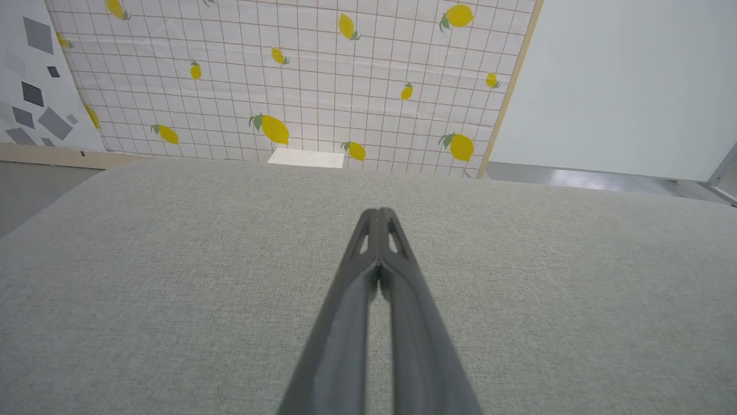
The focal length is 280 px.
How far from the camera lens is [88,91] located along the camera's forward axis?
79.0 centimetres

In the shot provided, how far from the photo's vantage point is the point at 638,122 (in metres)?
1.015

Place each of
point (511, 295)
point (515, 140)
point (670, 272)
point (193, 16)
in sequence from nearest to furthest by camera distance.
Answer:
1. point (511, 295)
2. point (670, 272)
3. point (193, 16)
4. point (515, 140)

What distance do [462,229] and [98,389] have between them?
300mm

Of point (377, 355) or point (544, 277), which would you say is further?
point (544, 277)

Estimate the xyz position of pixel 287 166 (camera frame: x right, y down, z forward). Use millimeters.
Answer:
(-108, -43, 388)

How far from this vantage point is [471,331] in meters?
0.196

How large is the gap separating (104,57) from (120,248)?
0.825 metres

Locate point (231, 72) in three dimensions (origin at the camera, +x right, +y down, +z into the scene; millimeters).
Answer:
(-366, -341, 767)

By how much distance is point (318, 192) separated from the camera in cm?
33.4

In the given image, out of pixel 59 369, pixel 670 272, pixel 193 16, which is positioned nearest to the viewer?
pixel 59 369

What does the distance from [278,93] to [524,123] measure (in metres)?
0.851

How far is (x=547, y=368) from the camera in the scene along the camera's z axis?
0.178 metres

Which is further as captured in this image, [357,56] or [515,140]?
[515,140]

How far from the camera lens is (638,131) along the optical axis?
103.3 centimetres

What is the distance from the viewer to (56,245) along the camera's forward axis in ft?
0.787

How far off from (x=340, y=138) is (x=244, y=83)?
0.306 meters

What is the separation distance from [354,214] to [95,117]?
1.006 m

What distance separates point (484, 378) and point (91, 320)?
0.261 m

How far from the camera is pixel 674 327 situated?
0.696ft

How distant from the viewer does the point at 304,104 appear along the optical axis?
81.5cm

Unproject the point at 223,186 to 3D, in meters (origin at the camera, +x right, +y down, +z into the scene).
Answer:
(-0.169, -0.013, 0.335)

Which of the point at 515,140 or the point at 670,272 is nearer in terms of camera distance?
the point at 670,272
